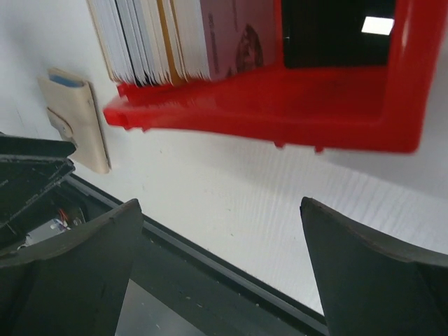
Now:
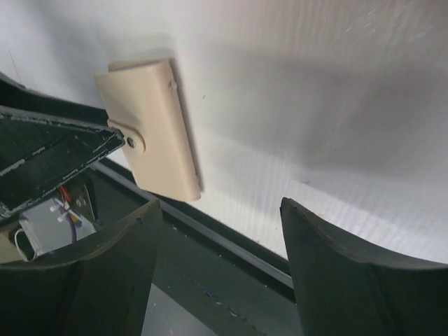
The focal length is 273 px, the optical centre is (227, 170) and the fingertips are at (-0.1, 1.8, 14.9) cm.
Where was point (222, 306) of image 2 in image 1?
[191, 300]
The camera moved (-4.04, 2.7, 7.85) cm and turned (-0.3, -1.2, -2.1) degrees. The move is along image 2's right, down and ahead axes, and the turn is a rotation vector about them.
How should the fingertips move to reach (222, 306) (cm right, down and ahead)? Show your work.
Same point in image 1: (191, 300)
Lens distortion: small
With the camera's turn undone = (191, 300) rotated by (0.3, 1.2, 2.1) degrees = (192, 297)
Disparity in x = 192 - 222 = -30 px
Pixels from centre = 192 - 227 = -35 px
Depth = (focal length * move right - pixels from centre * move ahead) / disparity = (273 * (-4.04) - (-35) * 7.85) / (-30) = (-1102.92 - (-274.75)) / (-30) = -828.17 / (-30) = 27.6 cm
Right of the camera ~ -0.6 cm
Down from the camera ~ 14.0 cm
From the fingertips = (right, down, depth) - fingertips = (-0.6, 14.0, 27.6) - (-0.1, 1.8, 14.9) = (-0.5, 12.2, 12.7) cm
Between the fingers? no
